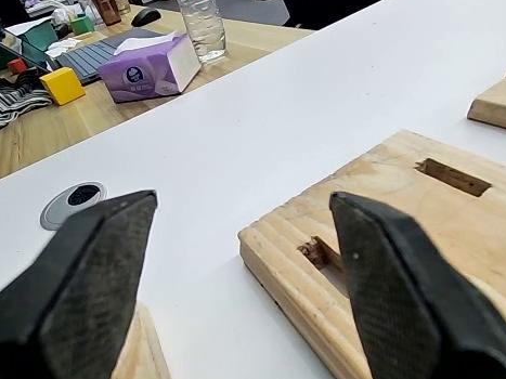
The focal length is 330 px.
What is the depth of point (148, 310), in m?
0.19
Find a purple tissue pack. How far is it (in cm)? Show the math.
Pixel: (157, 70)
Edge pixels: (105, 84), (199, 59)
Apparent size = sqrt((199 - 105)^2 + (84 - 59)^2) = 97 px
Real size: about 14.5 cm
Depth = focal length * real size / apparent size = 330 * 14.5 / 97 = 49.3 cm
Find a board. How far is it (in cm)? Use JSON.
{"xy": [495, 220], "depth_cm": 15.7}
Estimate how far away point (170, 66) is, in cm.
44.5
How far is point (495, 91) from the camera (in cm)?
24.9
